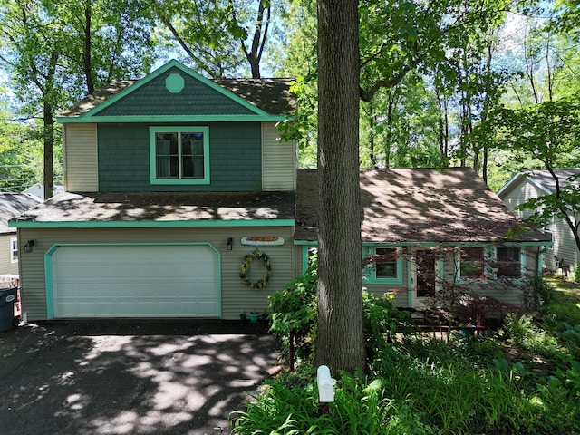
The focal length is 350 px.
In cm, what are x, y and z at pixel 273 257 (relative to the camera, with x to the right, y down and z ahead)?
(-44, 106, 923)

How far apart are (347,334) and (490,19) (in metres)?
6.76

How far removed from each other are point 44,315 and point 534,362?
433 inches

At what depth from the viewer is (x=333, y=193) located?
4.11m

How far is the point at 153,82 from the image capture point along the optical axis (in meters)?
10.4

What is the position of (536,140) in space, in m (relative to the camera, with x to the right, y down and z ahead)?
(4.58, -1.43, 6.51)

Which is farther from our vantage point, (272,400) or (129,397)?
(129,397)

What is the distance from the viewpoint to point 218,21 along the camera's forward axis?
21.3 feet

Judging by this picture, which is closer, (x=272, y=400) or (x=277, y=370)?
(x=272, y=400)

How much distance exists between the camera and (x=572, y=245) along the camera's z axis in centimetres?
1694

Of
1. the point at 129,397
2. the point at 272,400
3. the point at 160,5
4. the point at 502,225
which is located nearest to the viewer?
the point at 272,400

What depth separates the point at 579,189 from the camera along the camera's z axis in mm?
6426

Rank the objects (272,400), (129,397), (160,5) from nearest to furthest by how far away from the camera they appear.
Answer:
(272,400) → (129,397) → (160,5)

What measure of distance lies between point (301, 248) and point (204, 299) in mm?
2922

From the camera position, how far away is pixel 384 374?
4316 mm

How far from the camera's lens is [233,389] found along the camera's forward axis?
5.57 metres

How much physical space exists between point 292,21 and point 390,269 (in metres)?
17.5

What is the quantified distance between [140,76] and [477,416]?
67.5ft

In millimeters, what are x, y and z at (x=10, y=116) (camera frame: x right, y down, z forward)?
(-14840, -5363, 18547)

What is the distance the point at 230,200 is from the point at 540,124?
7276 millimetres

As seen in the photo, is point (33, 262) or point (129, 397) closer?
point (129, 397)

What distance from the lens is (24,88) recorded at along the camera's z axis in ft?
57.1

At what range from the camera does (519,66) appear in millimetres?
23688
